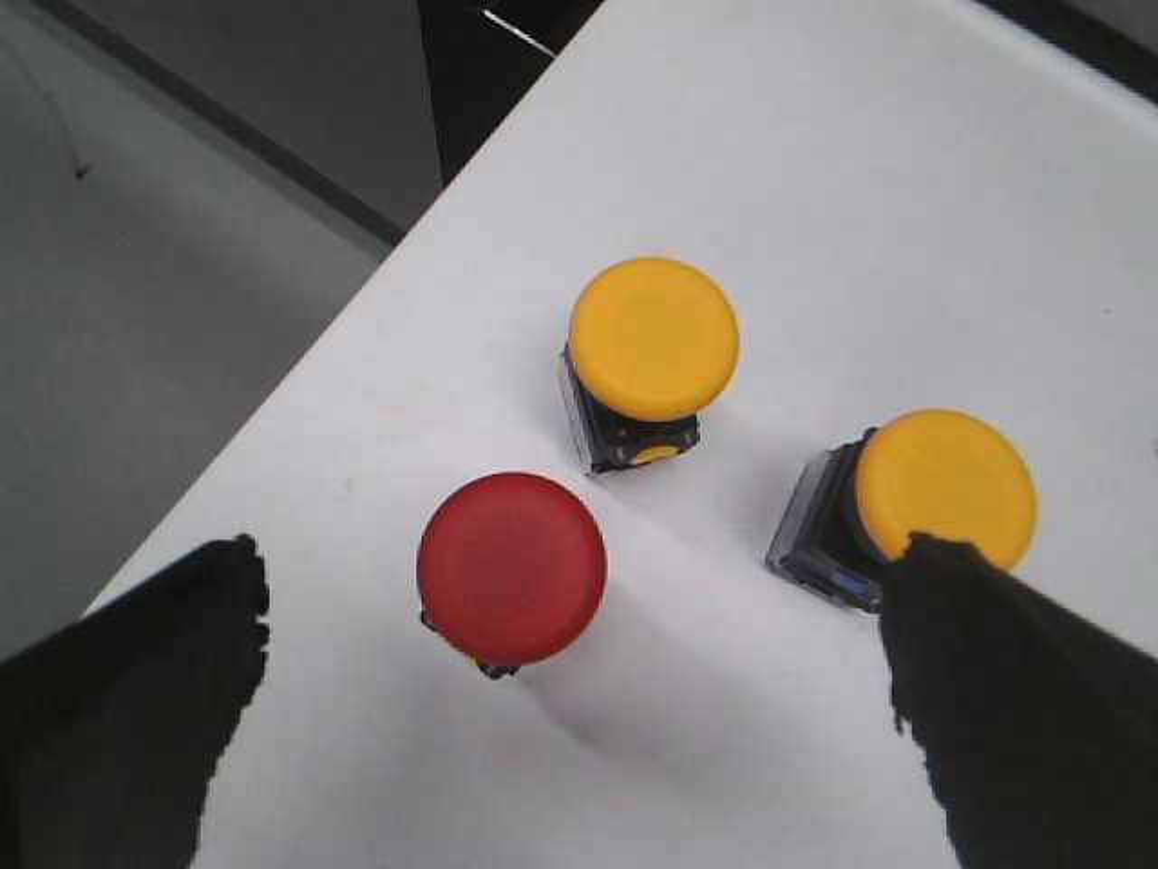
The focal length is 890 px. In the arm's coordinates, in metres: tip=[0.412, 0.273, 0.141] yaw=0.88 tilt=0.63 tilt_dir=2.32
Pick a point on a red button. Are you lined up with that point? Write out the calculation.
Red button: at (512, 560)
Spot straight below the gripper: (537, 645)
Gap right in the image ≈ -0.006 m
Gap up in the image ≈ 0.016 m
Image right, in the arm's axes = (cos(yaw), sin(yaw)) = (cos(0.88), sin(0.88)) = (0.637, 0.771)
Image up, in the arm's axes = (-sin(yaw), cos(yaw)) = (-0.771, 0.637)
Move = gap right * image right + gap up * image up = -0.006 * (0.637, 0.771) + 0.016 * (-0.771, 0.637) = (-0.016, 0.006) m
Target = tip + move = (0.412, 0.273) + (-0.016, 0.006) = (0.396, 0.279) m
Length of the move = sqrt((-0.016)^2 + 0.006^2) = 0.017 m
Lined up (within 0.02 m)? 0.017 < 0.02, so yes
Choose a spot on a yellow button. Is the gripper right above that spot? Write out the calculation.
Yellow button: at (654, 343)
Spot straight below the gripper: (537, 645)
Gap right in the image ≈ 0.022 m
Gap up in the image ≈ 0.064 m
Image right, in the arm's axes = (cos(yaw), sin(yaw)) = (cos(0.88), sin(0.88)) = (0.637, 0.771)
Image up, in the arm's axes = (-sin(yaw), cos(yaw)) = (-0.771, 0.637)
Move = gap right * image right + gap up * image up = 0.022 * (0.637, 0.771) + 0.064 * (-0.771, 0.637) = (-0.035, 0.058) m
Target = tip + move = (0.412, 0.273) + (-0.035, 0.058) = (0.377, 0.331) m
Length of the move = sqrt((-0.035)^2 + 0.058^2) = 0.068 m
Lined up (within 0.02 m)? 0.068 >= 0.02, so no
